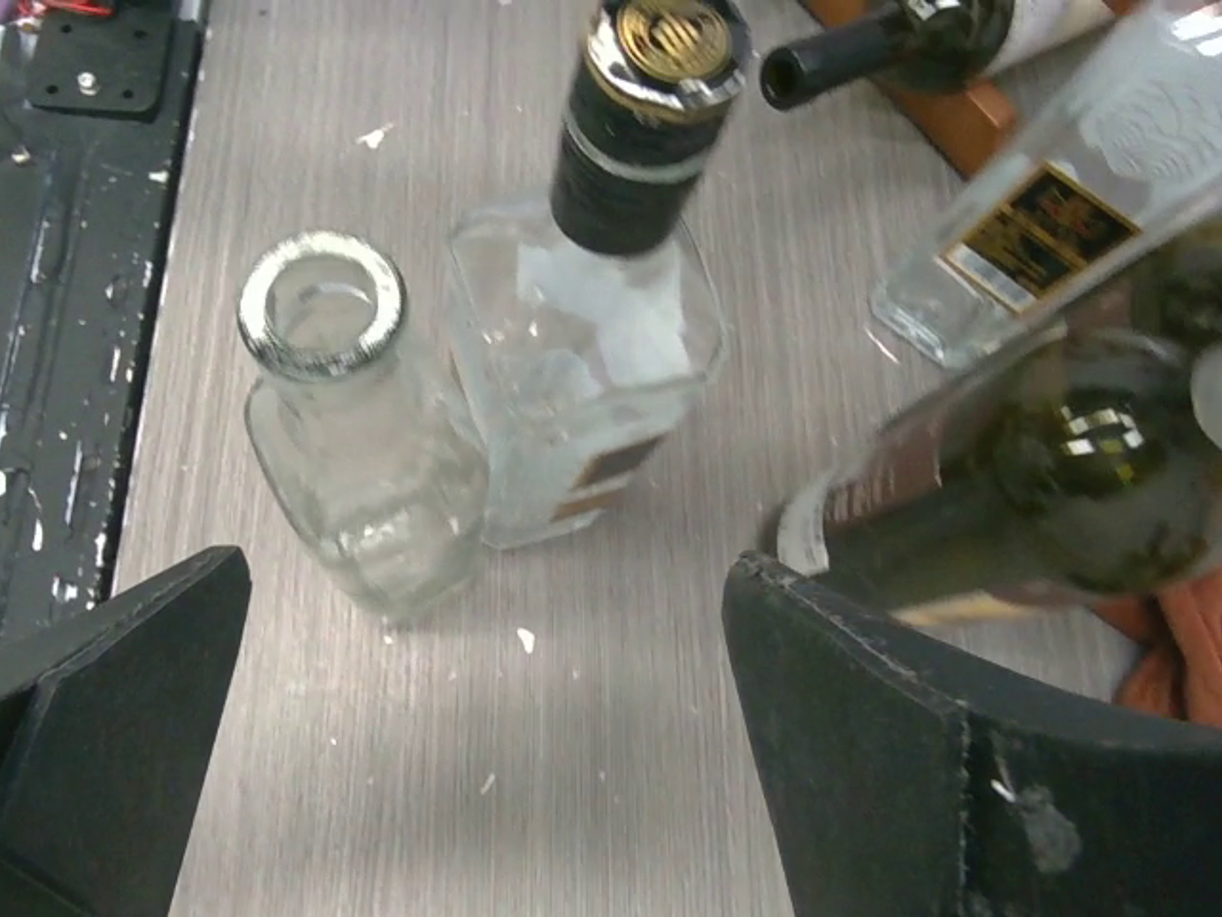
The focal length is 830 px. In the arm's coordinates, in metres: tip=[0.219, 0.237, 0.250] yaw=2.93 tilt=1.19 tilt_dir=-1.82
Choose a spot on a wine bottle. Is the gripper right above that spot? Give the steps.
Wine bottle: at (1074, 482)
Where the gripper would land: (435, 668)
Gap right in the picture ≈ 0.154 m
Gap up in the picture ≈ 0.031 m
Picture right, in the arm's axes = (cos(yaw), sin(yaw)) = (cos(2.93), sin(2.93)) = (-0.978, 0.210)
Picture up, in the arm's axes = (-sin(yaw), cos(yaw)) = (-0.210, -0.978)
Move = gap right × picture right + gap up × picture up = 0.154 × (-0.978, 0.210) + 0.031 × (-0.210, -0.978) = (-0.157, 0.002) m
Target = tip + move = (0.219, 0.237) + (-0.157, 0.002) = (0.062, 0.239) m
Distance to move = √((-0.157)² + 0.002²) = 0.157 m
Lined up (within 0.02 m)? 0.157 ≥ 0.02, so no
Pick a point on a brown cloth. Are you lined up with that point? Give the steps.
Brown cloth: at (1221, 673)
Where the gripper would land: (435, 668)
Gap right in the picture ≈ 0.324 m
Gap up in the picture ≈ -0.006 m
Picture right, in the arm's axes = (cos(yaw), sin(yaw)) = (cos(2.93), sin(2.93)) = (-0.978, 0.210)
Picture up, in the arm's axes = (-sin(yaw), cos(yaw)) = (-0.210, -0.978)
Move = gap right × picture right + gap up × picture up = 0.324 × (-0.978, 0.210) + (-0.006) × (-0.210, -0.978) = (-0.316, 0.074) m
Target = tip + move = (0.219, 0.237) + (-0.316, 0.074) = (-0.097, 0.311) m
Distance to move = √((-0.316)² + 0.074²) = 0.325 m
Lined up (within 0.02 m)? 0.325 ≥ 0.02, so no
